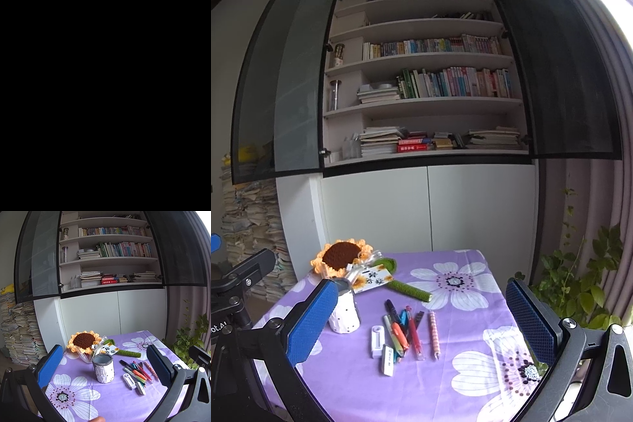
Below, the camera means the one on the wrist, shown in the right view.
Looking at this photo, is the spot at pixel (350, 341) or the spot at pixel (413, 186) farther from where the picture was taken?
a: the spot at pixel (350, 341) b: the spot at pixel (413, 186)
Answer: b
Looking at this photo, is the spot at pixel (557, 128) or the spot at pixel (313, 108) farther from where the picture was taken?
a: the spot at pixel (557, 128) b: the spot at pixel (313, 108)
Answer: b
Looking at this photo, is the spot at pixel (508, 212) or the spot at pixel (567, 289) farther from where the picture was taken?
a: the spot at pixel (567, 289) b: the spot at pixel (508, 212)
Answer: b
Measure the straight-line distance from the spot at pixel (264, 129) to the spot at pixel (350, 341).
a: 19.3 inches b: 27.5 inches c: 13.6 inches
Answer: b
The spot at pixel (567, 289) from the spot at pixel (557, 128), distance?
a: 128.0 inches b: 41.4 inches c: 23.5 inches d: 72.8 inches
Answer: c
How far off is the spot at pixel (264, 129) from whoever took this picture?
a: 19.3 inches b: 9.3 inches
Answer: a
Any idea how far the spot at pixel (508, 212) is from the spot at pixel (413, 186)?
a: 76.5 inches b: 37.2 inches c: 18.1 inches d: 8.8 inches
Answer: c
